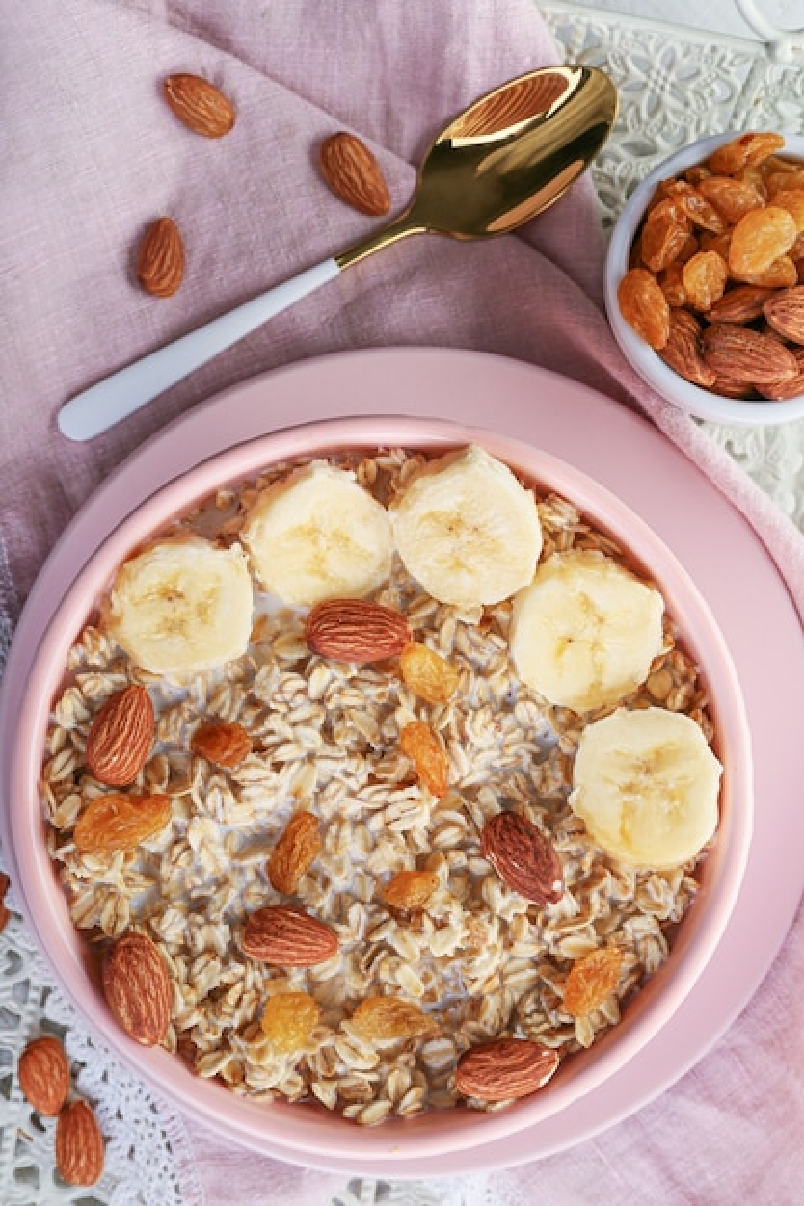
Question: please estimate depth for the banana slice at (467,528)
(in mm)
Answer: 419 millimetres.

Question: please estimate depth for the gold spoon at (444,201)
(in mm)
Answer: 476 millimetres.

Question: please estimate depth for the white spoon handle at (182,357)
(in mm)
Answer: 468 millimetres.

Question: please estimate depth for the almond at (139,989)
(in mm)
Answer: 426 millimetres.

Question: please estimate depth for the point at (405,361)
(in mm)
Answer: 460 millimetres.

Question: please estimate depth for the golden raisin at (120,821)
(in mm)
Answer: 427 millimetres.

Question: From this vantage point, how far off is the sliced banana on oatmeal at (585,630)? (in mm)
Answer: 426 millimetres.

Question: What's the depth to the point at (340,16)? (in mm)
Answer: 478 millimetres.

